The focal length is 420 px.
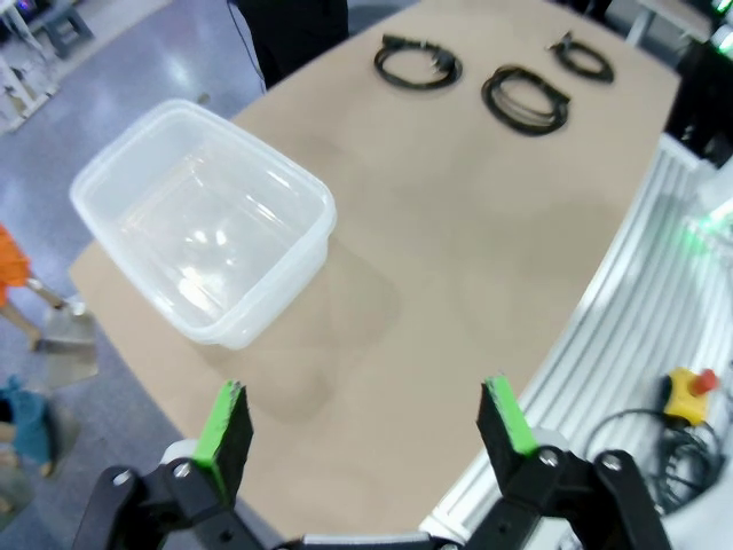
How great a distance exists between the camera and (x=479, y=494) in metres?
0.525

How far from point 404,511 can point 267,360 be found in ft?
0.753

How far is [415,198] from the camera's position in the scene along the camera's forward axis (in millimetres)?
554

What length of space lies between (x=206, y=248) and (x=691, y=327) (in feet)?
2.764

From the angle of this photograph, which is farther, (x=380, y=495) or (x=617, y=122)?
(x=617, y=122)

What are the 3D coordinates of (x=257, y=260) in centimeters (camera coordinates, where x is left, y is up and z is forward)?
(13.6, 2.8, 51.1)

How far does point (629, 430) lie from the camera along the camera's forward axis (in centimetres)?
54.4

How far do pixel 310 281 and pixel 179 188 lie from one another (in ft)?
0.851

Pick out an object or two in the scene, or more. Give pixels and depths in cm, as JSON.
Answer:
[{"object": "coils", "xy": [527, 96], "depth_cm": 64.4}, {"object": "yellow stop button", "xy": [687, 391], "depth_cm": 50.1}]

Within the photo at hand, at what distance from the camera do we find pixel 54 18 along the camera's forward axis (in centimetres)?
213.0

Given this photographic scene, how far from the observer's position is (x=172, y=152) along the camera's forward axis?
21.62 inches

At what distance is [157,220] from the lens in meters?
0.542

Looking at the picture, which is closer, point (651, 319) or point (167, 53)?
point (651, 319)

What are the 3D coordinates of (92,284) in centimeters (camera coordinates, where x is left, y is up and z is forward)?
(39.9, -0.3, 51.6)

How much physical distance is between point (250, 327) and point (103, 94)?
259.2cm

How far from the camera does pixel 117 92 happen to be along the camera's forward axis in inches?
81.79

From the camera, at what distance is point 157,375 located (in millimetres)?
460

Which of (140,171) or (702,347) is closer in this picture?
(140,171)
